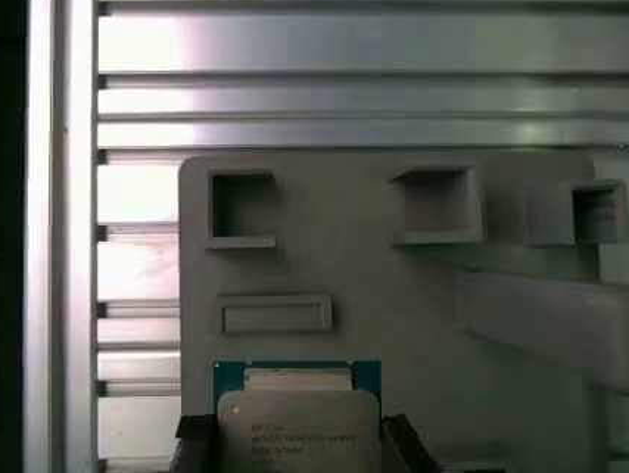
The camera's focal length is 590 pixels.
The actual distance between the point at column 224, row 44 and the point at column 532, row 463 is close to 27 centimetres.
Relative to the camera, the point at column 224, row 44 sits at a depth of 30 centimetres.
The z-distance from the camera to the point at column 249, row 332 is 29 centimetres.
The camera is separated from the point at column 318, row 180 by 30 centimetres.
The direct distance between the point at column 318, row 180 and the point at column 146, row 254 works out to 10 centimetres.
